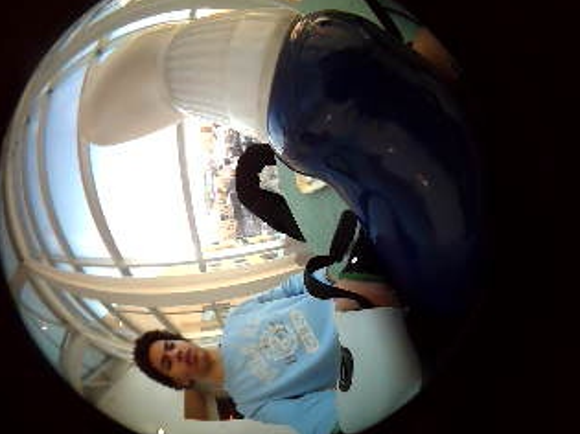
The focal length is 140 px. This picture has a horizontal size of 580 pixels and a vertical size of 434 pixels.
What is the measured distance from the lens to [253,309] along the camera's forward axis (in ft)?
1.655

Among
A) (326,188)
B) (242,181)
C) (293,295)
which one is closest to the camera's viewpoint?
(326,188)

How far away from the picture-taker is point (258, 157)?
82.6cm

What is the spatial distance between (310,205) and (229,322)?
1.798ft

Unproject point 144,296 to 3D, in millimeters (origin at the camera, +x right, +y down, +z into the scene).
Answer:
(-1364, 869, 823)

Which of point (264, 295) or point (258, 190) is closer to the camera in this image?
point (264, 295)

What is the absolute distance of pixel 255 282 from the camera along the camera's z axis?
1388mm

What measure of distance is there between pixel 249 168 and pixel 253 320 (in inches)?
31.36

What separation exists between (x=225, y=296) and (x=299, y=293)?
112.1 cm

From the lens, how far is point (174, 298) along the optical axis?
3.282 feet

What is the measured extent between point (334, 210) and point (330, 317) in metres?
0.316

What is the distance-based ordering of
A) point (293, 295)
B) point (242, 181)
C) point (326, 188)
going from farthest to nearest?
point (242, 181) > point (293, 295) > point (326, 188)

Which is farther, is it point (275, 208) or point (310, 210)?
point (275, 208)

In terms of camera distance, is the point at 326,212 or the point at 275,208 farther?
the point at 275,208

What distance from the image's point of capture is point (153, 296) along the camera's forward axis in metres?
0.880

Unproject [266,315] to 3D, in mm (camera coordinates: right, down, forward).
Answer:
(-69, 363, 459)

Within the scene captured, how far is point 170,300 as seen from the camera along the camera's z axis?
0.983 m

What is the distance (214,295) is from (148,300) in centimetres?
73.3

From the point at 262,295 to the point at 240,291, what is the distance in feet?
3.109

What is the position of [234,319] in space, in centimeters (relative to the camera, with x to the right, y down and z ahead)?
(-19.7, 42.1, 47.5)

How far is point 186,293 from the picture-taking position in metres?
1.059

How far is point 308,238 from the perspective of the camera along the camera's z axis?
0.460 meters

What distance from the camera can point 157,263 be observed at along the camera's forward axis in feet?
3.810
